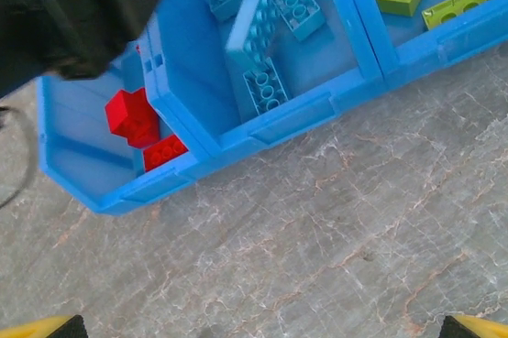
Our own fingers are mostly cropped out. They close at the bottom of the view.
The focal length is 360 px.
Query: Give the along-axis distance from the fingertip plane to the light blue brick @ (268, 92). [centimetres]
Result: 28.1 centimetres
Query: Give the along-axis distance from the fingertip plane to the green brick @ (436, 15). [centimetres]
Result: 25.2 centimetres
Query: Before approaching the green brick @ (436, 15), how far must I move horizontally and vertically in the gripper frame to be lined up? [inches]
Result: right: 5.6 inches; up: 3.1 inches
